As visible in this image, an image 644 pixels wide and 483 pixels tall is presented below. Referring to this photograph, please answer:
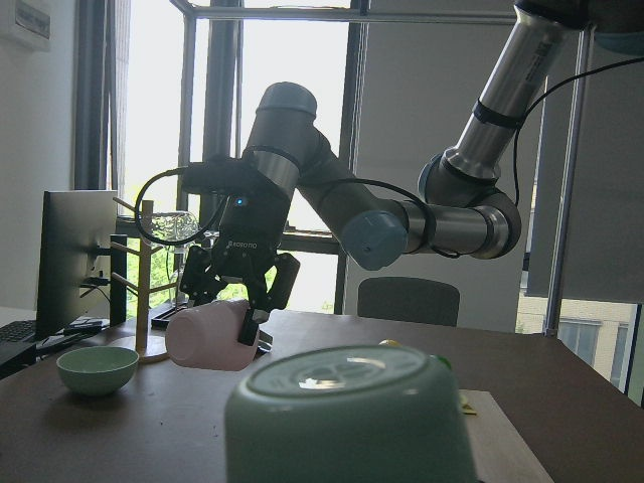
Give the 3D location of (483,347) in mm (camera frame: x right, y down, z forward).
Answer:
(420, 270, 1222)

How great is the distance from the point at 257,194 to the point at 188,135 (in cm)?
104.9

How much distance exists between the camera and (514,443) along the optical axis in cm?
72.6

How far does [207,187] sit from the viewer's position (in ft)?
1.661

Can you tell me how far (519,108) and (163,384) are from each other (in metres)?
0.782

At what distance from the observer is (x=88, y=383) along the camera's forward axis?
78.2 centimetres

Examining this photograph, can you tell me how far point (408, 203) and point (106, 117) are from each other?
9.564 ft

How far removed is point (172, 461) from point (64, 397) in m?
0.286

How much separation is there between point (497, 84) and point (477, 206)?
19.3cm

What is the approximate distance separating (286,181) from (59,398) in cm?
58.2

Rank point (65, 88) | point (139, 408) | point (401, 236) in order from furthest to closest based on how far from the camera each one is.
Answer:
point (65, 88) → point (139, 408) → point (401, 236)

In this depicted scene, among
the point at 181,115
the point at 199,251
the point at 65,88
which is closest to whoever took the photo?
the point at 199,251

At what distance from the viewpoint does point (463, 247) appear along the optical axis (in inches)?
28.37

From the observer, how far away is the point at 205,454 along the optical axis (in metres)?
0.658

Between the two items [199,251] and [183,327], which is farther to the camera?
[199,251]

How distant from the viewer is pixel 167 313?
1.294 meters

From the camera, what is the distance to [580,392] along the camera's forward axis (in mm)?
960

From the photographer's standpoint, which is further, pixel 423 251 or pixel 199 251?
pixel 423 251

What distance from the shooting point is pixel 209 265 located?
527mm

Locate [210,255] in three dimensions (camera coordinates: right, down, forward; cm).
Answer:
(-12.6, 1.2, 52.7)

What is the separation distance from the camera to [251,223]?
19.95 inches

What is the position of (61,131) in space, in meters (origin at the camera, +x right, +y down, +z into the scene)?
(-1.565, -0.679, 2.805)

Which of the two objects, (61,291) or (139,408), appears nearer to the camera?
(139,408)
